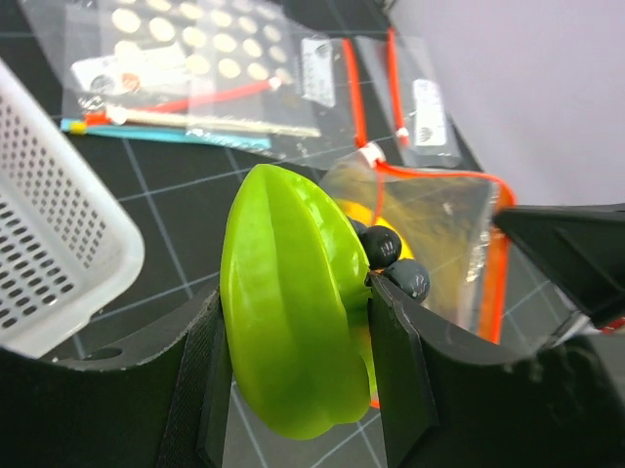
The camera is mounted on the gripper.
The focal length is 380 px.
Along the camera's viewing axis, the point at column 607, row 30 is 54 centimetres out.
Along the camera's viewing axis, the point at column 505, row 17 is 63 centimetres out.
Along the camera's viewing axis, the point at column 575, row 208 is 24 centimetres out.
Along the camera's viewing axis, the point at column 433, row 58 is 76 centimetres out.
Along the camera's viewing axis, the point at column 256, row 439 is 36 centimetres out.
